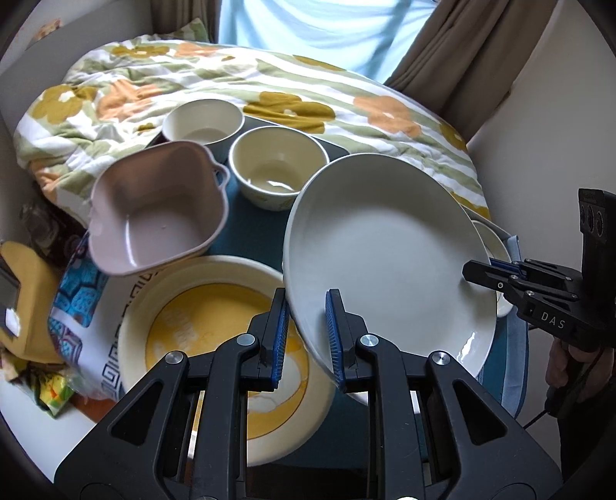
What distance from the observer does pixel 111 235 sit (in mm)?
188

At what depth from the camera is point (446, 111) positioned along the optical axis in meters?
1.014

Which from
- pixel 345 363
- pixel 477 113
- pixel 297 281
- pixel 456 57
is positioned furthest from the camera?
pixel 477 113

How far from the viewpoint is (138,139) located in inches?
20.00

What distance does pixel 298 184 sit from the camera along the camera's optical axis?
0.297 meters

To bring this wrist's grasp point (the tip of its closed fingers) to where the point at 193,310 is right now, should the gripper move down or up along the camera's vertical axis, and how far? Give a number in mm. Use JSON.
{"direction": "down", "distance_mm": 36}

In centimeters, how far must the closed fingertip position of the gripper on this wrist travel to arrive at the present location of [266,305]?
10.6

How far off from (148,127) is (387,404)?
795 millimetres

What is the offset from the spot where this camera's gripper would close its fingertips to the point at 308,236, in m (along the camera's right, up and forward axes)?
(0.000, 0.034, 0.002)

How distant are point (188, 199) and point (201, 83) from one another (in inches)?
28.41

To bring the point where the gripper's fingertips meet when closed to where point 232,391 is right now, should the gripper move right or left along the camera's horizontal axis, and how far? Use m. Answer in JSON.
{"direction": "left", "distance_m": 0.021}

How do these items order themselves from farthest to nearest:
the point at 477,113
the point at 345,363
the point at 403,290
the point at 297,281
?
the point at 477,113, the point at 403,290, the point at 297,281, the point at 345,363

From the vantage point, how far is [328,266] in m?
0.134

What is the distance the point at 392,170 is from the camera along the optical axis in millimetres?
165

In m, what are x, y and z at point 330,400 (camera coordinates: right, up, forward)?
(0.018, -0.143, 0.169)

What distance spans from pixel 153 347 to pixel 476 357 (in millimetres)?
271

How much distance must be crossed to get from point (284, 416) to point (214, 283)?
5.81 inches

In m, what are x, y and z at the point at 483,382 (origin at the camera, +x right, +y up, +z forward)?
(0.263, -0.221, 0.232)

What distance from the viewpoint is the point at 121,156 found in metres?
0.440

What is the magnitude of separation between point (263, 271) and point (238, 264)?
0.024 m

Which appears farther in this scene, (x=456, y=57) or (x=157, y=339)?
(x=456, y=57)

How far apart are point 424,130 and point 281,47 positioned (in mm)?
892

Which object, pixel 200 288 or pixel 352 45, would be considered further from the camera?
pixel 352 45

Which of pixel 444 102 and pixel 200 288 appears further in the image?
pixel 444 102

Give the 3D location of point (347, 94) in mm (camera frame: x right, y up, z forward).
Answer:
(157, 571, 825)

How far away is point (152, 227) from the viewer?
0.765 ft

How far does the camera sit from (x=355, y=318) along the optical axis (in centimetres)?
9.2
